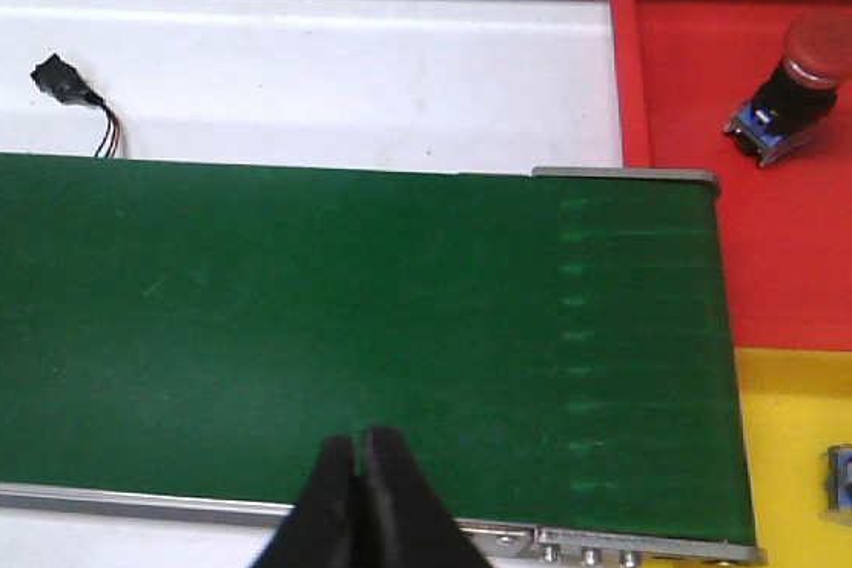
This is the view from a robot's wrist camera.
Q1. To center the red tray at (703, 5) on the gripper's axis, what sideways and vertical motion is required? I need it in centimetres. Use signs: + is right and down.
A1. (20.2, -7.0)

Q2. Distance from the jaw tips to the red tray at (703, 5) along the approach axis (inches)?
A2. 14.6

